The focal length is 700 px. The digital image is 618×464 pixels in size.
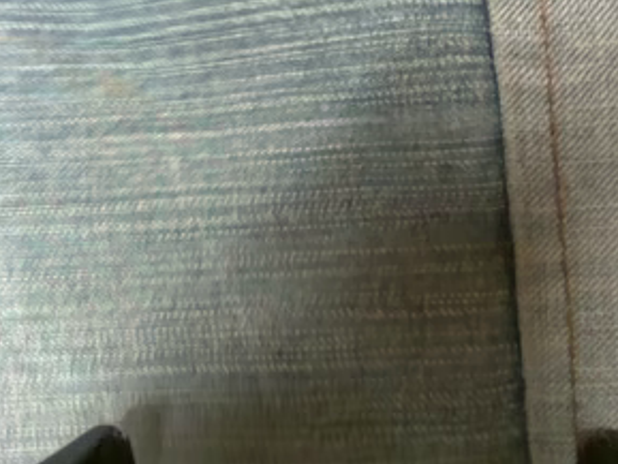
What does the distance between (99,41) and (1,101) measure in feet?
0.062

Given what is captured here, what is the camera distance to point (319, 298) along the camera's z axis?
0.106 meters

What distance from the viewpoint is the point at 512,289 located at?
100 mm

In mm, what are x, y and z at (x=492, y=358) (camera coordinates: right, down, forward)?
(27, 18, 100)

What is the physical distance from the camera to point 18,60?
0.114 meters

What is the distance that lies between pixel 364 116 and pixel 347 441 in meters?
0.049

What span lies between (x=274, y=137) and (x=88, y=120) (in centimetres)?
3.0

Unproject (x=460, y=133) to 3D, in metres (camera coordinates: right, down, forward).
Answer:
(0.023, -0.015, 0.102)

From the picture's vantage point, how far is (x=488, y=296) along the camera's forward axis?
101 mm

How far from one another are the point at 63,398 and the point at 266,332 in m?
0.035

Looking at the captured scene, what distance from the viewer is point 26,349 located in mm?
114

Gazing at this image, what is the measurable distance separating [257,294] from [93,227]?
28mm

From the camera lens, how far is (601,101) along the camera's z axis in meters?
0.098

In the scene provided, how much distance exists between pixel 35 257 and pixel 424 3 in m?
0.073

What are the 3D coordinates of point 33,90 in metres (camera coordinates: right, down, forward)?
(-0.044, -0.023, 0.113)

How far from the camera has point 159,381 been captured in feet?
0.362

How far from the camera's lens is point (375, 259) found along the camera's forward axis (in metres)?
0.104

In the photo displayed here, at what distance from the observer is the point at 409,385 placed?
103 mm
